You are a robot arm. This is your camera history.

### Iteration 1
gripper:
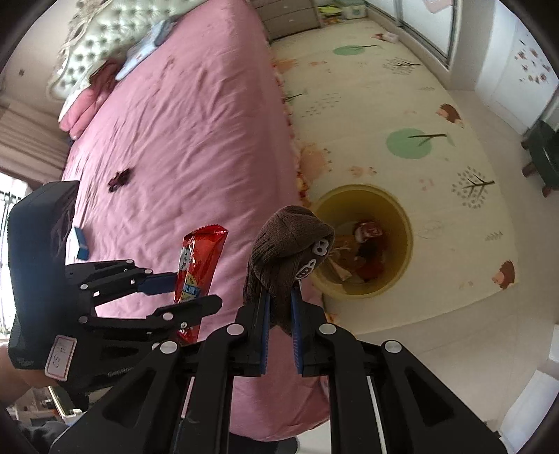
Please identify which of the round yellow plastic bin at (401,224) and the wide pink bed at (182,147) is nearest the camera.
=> The wide pink bed.
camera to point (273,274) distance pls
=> 11.7cm.
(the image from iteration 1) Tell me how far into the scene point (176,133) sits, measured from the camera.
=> 40.8cm.

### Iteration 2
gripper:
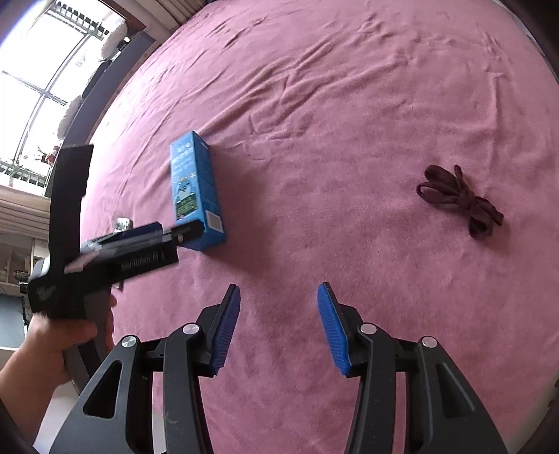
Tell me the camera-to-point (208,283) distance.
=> 26.5cm.
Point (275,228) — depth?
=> 24.2cm.
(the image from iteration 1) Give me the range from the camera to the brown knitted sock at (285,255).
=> 11.7cm.
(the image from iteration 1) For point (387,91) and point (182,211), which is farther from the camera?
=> Point (387,91).
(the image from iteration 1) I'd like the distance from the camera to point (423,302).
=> 60.3cm.
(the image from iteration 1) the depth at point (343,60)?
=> 87.4cm.
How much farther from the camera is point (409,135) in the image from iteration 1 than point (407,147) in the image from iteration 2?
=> 50.3cm.
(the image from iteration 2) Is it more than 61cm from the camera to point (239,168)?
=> No.
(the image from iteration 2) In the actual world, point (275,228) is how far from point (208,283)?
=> 11.5cm.
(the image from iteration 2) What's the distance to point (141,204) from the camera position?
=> 36.4cm.
